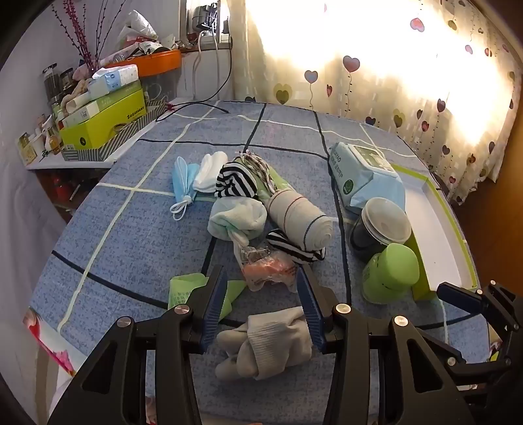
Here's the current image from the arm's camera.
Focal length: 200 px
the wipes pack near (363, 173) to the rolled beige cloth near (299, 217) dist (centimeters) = 13.6
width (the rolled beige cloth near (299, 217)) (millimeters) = 45
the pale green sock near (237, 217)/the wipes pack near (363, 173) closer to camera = pale green sock
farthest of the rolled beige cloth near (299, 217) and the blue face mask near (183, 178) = blue face mask
